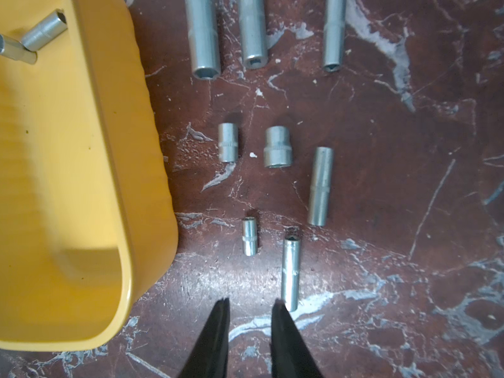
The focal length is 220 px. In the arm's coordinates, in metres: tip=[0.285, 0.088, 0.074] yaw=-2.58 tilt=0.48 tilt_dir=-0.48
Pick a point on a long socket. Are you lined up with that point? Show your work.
Long socket: pixel (290, 271)
Spot straight below the gripper: (272, 257)
Offset right in the picture ~ 0.015 m
Offset up in the picture ~ -0.003 m
Picture right, in the arm's axes = (cos(yaw), sin(yaw)) = (cos(-2.58), sin(-2.58)) = (-0.846, -0.533)
Picture up, in the arm's axes = (-sin(yaw), cos(yaw)) = (0.533, -0.846)
Move = offset right * picture right + offset up * picture up = 0.015 * (-0.846, -0.533) + (-0.003) * (0.533, -0.846) = (-0.014, -0.005) m
New position = tip + move = (0.285, 0.088) + (-0.014, -0.005) = (0.271, 0.083) m
Distance to move = sqrt((-0.014)**2 + (-0.005)**2) = 0.015 m
Lined up (within 0.02 m)? 0.015 < 0.02, so yes
